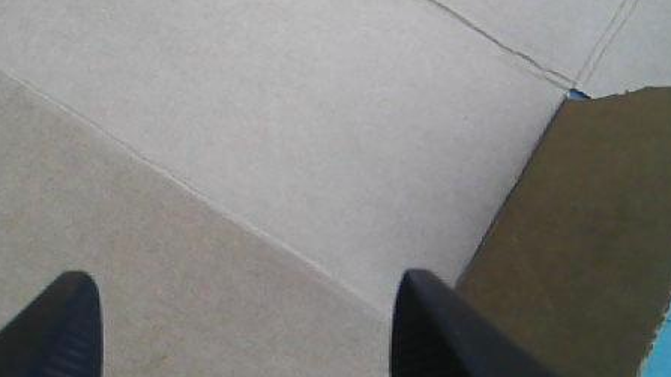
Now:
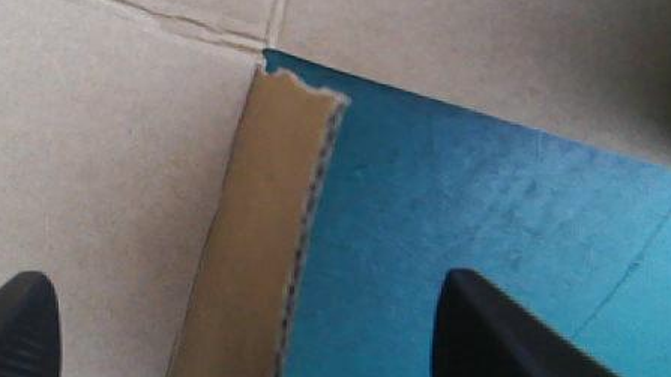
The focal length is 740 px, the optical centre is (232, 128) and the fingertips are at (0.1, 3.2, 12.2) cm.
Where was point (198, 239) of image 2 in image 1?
[496, 202]
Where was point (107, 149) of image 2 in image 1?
[447, 125]
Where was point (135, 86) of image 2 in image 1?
[477, 88]
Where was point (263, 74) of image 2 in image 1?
[576, 101]
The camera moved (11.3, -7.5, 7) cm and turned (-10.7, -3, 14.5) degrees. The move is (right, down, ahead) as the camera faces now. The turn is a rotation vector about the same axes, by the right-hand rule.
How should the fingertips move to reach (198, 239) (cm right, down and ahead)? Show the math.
Same point in image 1: (496, 202)
Lens distortion: small
With the camera's turn undone = (496, 202) rotated by (10.7, 3, -14.5) degrees = (535, -11)
Disparity in x = 535 - 198 = 337 px
Pixels from centre = 535 - 232 = 303 px
Depth = (focal length · move right - pixels from centre · move ahead) / disparity = (740 · 11.3 - 303 · 7) / 337 = (8362 - 2121) / 337 = 6241 / 337 = 18.5 cm
Right of the camera = (x - centre x) · depth / focal length = (198 - 232) · 18.5 / 740 = -0.8 cm
Down from the camera = (y - centre y) · depth / focal length = (239 - 128) · 18.5 / 740 = 2.8 cm
Offset = (right, down, depth) - fingertips = (-0.8, 2.8, 18.5) - (0.1, 3.2, 12.2) = (-0.9, -0.4, 6.3) cm
Would closing now pinch that exact spot? no
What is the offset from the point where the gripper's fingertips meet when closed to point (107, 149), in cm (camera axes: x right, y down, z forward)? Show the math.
Same point in image 1: (447, 125)
Lens distortion: small
With the camera's turn undone = (447, 125) rotated by (10.7, 3, -14.5) degrees = (470, -76)
Disparity in x = 470 - 107 = 363 px
Pixels from centre = 470 - 232 = 238 px
Depth = (focal length · move right - pixels from centre · move ahead) / disparity = (740 · 11.3 - 238 · 7) / 363 = (8362 - 1666) / 363 = 6696 / 363 = 18.4 cm
Right of the camera = (x - centre x) · depth / focal length = (107 - 232) · 18.4 / 740 = -3.1 cm
Down from the camera = (y - centre y) · depth / focal length = (149 - 128) · 18.4 / 740 = 0.5 cm
Offset = (right, down, depth) - fingertips = (-3.1, 0.5, 18.4) - (0.1, 3.2, 12.2) = (-3.2, -2.7, 6.2) cm
Would closing now pinch that exact spot? no
